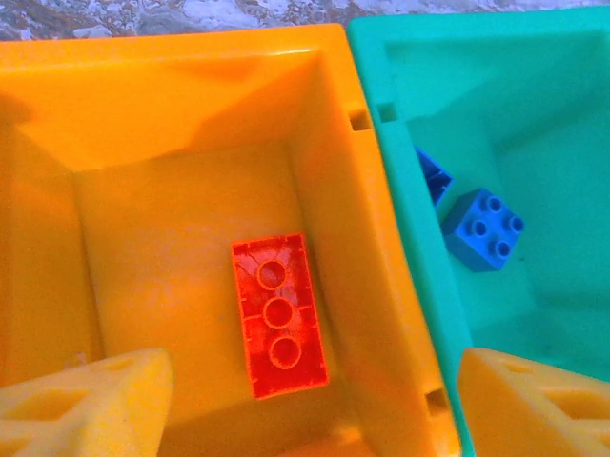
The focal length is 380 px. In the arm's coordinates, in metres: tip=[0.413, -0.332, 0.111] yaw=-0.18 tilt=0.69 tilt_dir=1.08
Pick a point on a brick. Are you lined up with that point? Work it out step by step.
Brick: at (278, 317)
Spot straight below the gripper: (277, 345)
Gap right in the image ~ 0.000 m
Gap up in the image ~ 0.011 m
Image right, in the arm's axes = (cos(yaw), sin(yaw)) = (cos(-0.18), sin(-0.18)) = (0.984, -0.179)
Image up, in the arm's axes = (-sin(yaw), cos(yaw)) = (0.179, 0.984)
Move = gap right * image right + gap up * image up = 0.000 * (0.984, -0.179) + 0.011 * (0.179, 0.984) = (0.002, 0.011) m
Target = tip + move = (0.413, -0.332) + (0.002, 0.011) = (0.415, -0.321) m
Length of the move = sqrt(0.002**2 + 0.011**2) = 0.011 m
Lined up (within 0.02 m)? 0.011 < 0.02, so yes
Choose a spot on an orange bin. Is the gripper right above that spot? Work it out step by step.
Orange bin: at (191, 105)
Spot straight below the gripper: (277, 345)
Gap right in the image ~ -0.037 m
Gap up in the image ~ 0.085 m
Image right, in the arm's axes = (cos(yaw), sin(yaw)) = (cos(-0.18), sin(-0.18)) = (0.984, -0.179)
Image up, in the arm's axes = (-sin(yaw), cos(yaw)) = (0.179, 0.984)
Move = gap right * image right + gap up * image up = -0.037 * (0.984, -0.179) + 0.085 * (0.179, 0.984) = (-0.021, 0.090) m
Target = tip + move = (0.413, -0.332) + (-0.021, 0.090) = (0.392, -0.242) m
Length of the move = sqrt((-0.021)**2 + 0.090**2) = 0.092 m
Lined up (within 0.02 m)? 0.092 >= 0.02, so no
